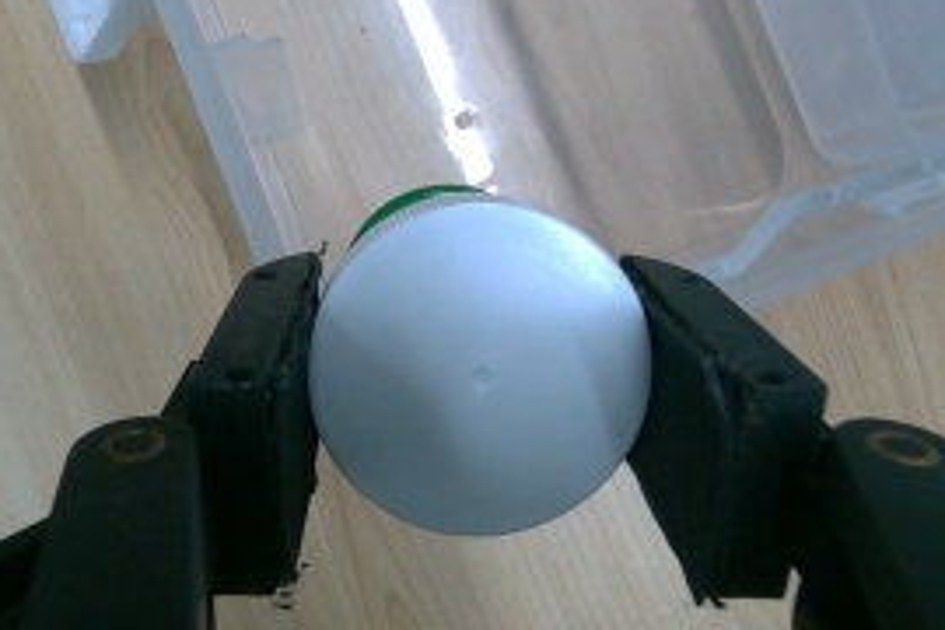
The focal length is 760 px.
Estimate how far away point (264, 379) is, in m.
0.071
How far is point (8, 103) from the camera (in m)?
0.265
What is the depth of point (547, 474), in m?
0.083
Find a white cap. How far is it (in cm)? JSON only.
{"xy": [481, 330], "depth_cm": 8.2}
